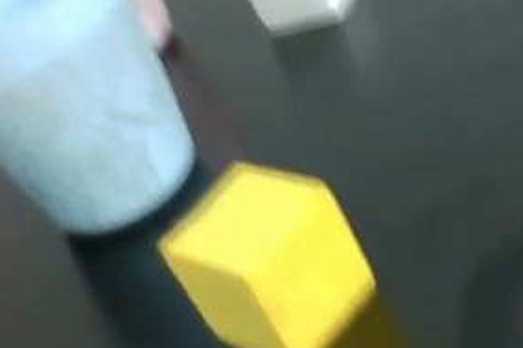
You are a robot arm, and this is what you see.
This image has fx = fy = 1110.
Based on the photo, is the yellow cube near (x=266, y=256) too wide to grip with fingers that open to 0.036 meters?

yes

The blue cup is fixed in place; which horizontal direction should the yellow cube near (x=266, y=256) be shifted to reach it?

left

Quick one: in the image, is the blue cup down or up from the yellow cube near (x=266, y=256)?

up

